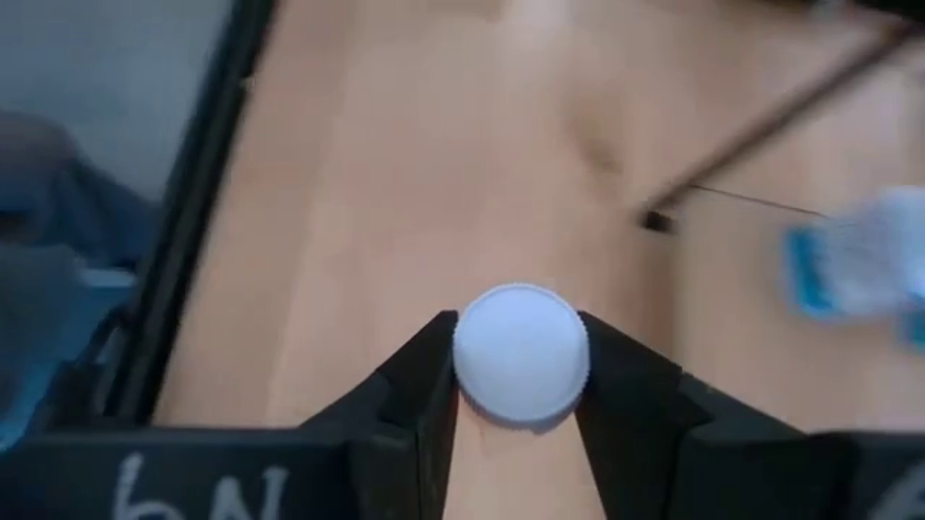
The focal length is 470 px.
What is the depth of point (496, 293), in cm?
9.5
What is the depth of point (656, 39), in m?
0.342
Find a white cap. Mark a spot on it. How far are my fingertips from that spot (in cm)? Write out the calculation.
Where the fingertips would meet: pixel (505, 337), depth ≈ 10.9 cm
White cap: pixel (522, 358), depth ≈ 9.0 cm
Forward = object depth − fingertip depth = 9.0 − 10.9 = -1.9 cm
Right of the fingertips ≈ 0.1 cm
Down from the fingertips ≈ 0.1 cm
Distance = √(forward² + right² + down²) = √((-1.9)² + 0.1² + 0.1²) = 1.9 cm
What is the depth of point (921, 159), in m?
0.352
